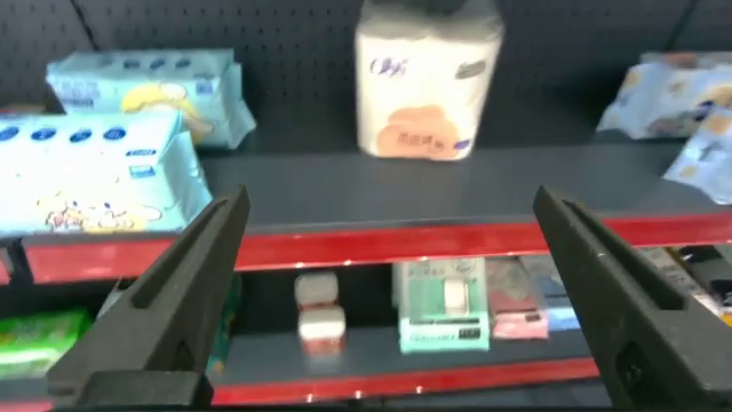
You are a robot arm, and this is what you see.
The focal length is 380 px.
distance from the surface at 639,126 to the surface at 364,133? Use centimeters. Approximately 40.2 cm
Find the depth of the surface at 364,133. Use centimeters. Approximately 48.5 cm
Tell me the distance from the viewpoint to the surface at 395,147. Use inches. Approximately 19.0 in
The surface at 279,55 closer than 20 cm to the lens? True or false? False
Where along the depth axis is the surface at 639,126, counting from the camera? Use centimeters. Approximately 53.9 cm
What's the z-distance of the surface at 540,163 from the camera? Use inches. Approximately 19.7 in
